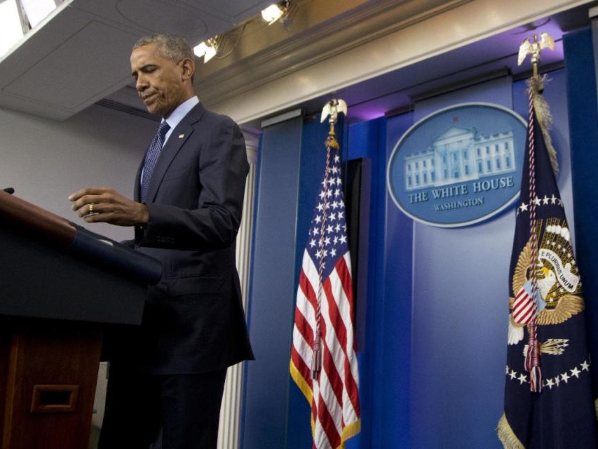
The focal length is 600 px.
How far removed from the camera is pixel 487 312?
2849 millimetres

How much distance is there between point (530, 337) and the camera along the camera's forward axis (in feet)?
7.41

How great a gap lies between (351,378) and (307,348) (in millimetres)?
293

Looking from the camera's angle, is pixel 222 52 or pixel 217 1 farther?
pixel 222 52

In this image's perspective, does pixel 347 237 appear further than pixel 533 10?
Yes

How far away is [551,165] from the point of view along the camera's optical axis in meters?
2.45

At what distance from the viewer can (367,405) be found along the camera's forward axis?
11.0 ft

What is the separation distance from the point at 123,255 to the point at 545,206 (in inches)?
76.6

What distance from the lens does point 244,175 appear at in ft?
4.33

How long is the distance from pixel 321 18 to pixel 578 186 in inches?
65.8

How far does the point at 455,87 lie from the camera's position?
3197mm

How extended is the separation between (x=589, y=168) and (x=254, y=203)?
2233 mm

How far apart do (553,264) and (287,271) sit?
1.63 meters

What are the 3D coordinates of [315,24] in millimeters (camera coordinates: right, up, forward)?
(93, 1106, 3304)

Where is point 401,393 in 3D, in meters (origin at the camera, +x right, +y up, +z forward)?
(0.55, -0.91, 3.22)

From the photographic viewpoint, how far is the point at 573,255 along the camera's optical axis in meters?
2.30

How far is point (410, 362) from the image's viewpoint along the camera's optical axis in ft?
10.4

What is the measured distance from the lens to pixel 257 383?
3.52 meters

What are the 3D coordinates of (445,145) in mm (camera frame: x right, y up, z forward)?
(774, 416, 3149)

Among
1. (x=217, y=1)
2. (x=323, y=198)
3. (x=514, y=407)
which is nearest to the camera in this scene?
(x=514, y=407)

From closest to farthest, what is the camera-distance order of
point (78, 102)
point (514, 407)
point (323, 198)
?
point (514, 407), point (323, 198), point (78, 102)

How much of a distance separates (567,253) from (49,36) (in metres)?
2.67

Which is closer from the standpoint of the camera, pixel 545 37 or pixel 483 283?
pixel 545 37
